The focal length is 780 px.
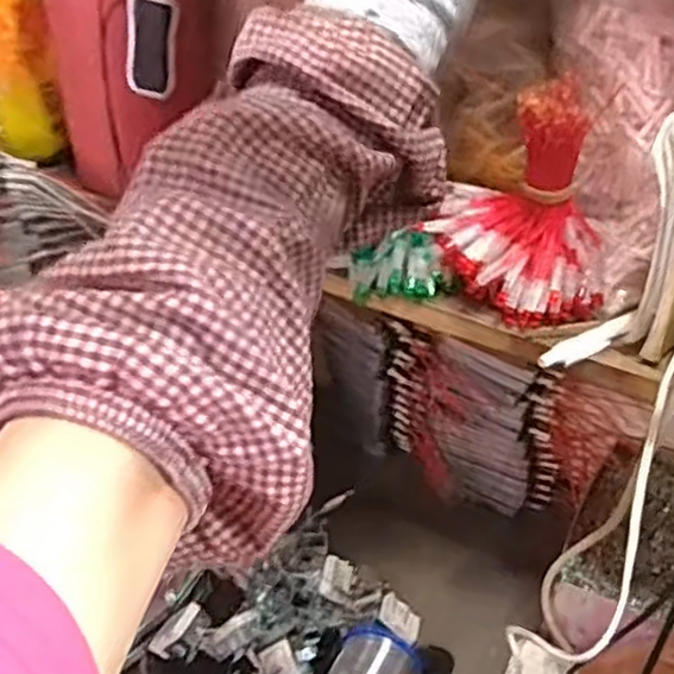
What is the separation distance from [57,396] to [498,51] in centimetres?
33.7

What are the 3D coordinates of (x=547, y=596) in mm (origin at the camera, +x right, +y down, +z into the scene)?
(164, 203, 578)

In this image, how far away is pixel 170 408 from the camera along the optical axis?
0.771 ft

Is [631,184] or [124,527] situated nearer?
[124,527]

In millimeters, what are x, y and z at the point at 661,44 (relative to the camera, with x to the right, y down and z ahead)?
(175, -156, 419)

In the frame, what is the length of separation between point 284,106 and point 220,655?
43.7 cm

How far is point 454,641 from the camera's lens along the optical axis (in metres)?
0.618

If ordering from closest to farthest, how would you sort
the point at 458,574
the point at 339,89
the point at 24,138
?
1. the point at 339,89
2. the point at 24,138
3. the point at 458,574

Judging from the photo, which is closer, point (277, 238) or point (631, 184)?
point (277, 238)

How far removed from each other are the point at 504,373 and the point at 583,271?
0.239 meters

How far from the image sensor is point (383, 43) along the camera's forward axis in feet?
1.061

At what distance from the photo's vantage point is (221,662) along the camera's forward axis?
0.585 meters

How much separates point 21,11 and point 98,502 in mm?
460

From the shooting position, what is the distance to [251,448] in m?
0.248

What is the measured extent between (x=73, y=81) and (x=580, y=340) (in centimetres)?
39.3

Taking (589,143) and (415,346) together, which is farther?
(415,346)

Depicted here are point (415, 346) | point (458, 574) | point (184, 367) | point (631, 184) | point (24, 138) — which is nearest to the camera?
point (184, 367)

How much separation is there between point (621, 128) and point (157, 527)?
1.116ft

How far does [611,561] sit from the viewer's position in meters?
0.610

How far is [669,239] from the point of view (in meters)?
0.385

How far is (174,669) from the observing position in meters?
0.583

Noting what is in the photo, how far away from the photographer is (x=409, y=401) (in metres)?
0.792

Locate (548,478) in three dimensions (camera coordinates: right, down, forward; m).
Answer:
(0.211, 0.141, 0.749)
